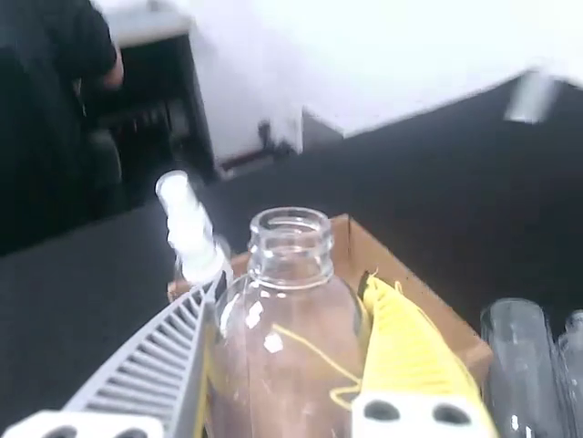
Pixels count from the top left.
Prompt: Pick the farther one: point x=445, y=33 or the uncapped bottle at x=290, y=245.
[1] point x=445, y=33
[2] the uncapped bottle at x=290, y=245
Response: [1]

Prompt: Point x=373, y=291 is how far from the camera?
[1] 3 inches
[2] 5 inches
Response: [2]

Prompt: What is the distance between the camera and point x=238, y=46?
[1] 60 inches
[2] 106 inches
Response: [1]

Prompt: Tell me the distance from the camera to point x=574, y=212.
[1] 8 inches
[2] 17 inches
Response: [2]

Prompt: How far is point x=418, y=331 away from point x=445, y=33?
[1] 34 inches
[2] 56 inches
[3] 21 inches
Response: [1]

Prompt: Find which of point x=329, y=128 and point x=418, y=331 lies farther from the camera.
[1] point x=418, y=331
[2] point x=329, y=128
Response: [2]

Prompt: Check whether the distance from the camera to point x=282, y=325 exceeds 7 inches.
[1] No
[2] Yes
Response: [1]

